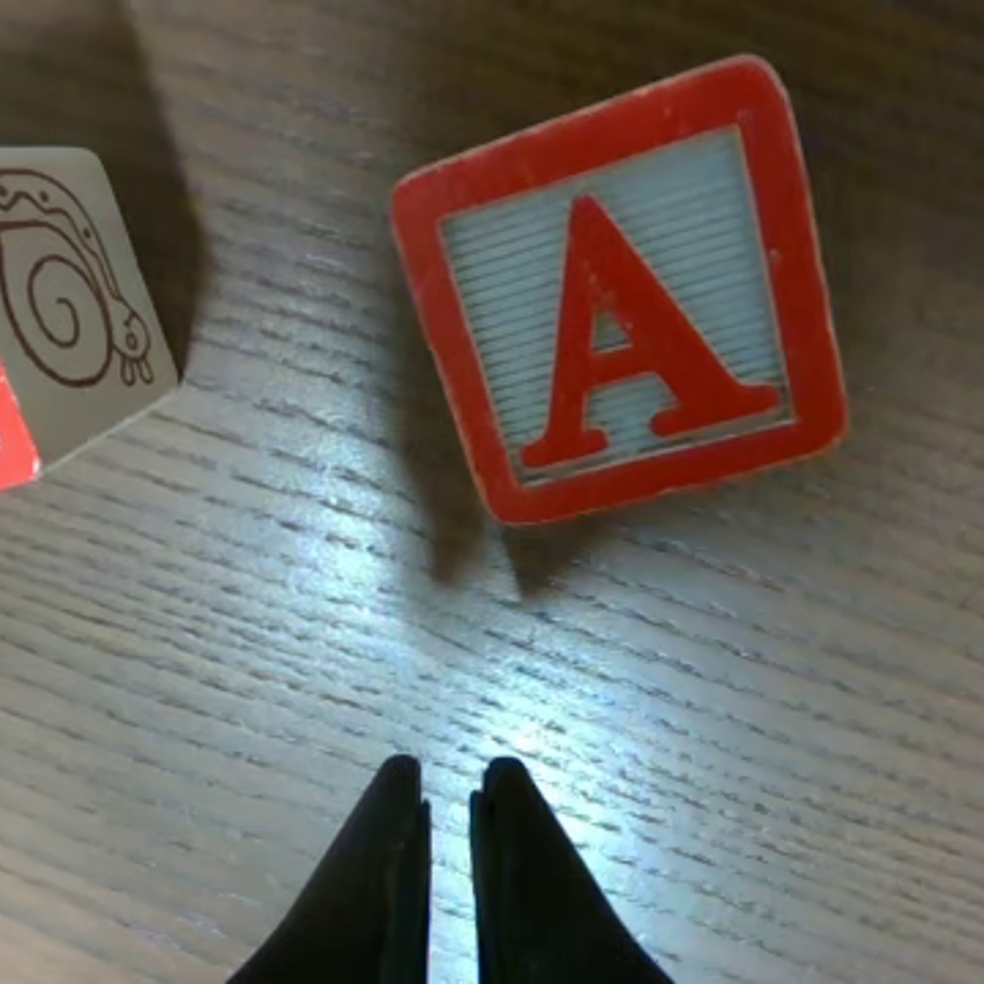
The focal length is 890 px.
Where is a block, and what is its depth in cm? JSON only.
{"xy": [610, 244], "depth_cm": 6.6}
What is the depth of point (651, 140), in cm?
6.3
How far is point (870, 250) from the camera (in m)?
0.092
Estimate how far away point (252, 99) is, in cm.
9.6
